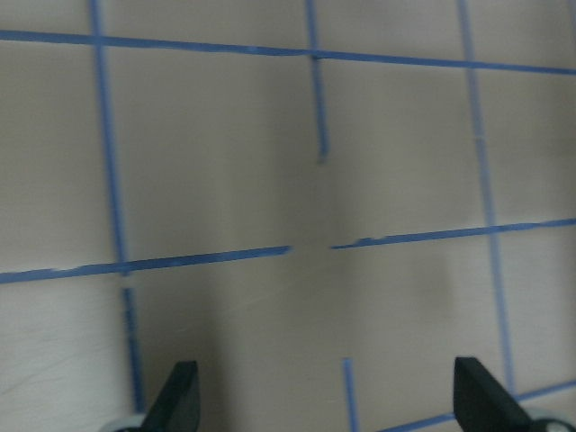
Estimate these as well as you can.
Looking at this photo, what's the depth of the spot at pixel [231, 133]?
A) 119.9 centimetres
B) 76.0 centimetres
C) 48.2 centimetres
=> C
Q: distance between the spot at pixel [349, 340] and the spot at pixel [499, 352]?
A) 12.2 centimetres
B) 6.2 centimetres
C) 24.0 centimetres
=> C
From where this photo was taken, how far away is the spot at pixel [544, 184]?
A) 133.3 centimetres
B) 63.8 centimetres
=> B
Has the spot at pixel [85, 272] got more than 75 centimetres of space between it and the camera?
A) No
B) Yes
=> A
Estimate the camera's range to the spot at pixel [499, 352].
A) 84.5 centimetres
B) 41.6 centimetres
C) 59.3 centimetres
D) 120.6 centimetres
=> C
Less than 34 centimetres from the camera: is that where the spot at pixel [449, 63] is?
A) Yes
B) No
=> B
